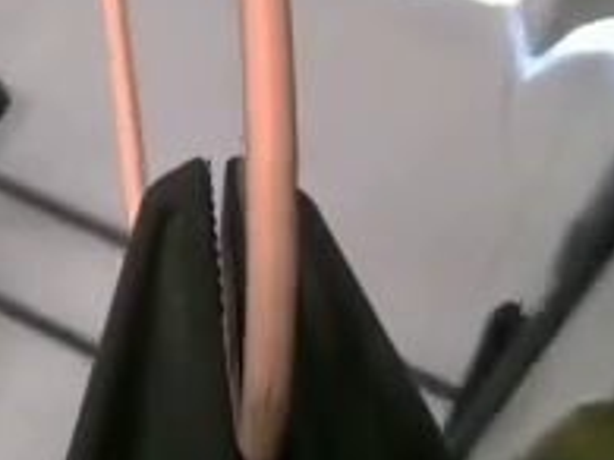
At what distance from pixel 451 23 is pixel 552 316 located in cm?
76.1

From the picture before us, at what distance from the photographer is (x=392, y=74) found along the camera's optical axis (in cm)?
141.0

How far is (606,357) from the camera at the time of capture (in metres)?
1.239

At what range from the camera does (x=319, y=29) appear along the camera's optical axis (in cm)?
143.4

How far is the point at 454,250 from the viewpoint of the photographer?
1290mm

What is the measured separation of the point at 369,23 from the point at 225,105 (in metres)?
0.251

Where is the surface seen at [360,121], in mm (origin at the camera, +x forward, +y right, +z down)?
(1370, 64, -144)

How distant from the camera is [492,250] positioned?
1295mm

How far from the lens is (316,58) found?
1.404 metres

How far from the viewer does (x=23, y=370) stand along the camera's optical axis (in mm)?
1172

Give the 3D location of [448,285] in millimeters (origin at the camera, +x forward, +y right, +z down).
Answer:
(1266, 163, 65)

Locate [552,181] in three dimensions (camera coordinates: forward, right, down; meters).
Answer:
(1.349, 0.300, -0.062)

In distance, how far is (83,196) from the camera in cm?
128.7

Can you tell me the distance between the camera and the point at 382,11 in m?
1.459
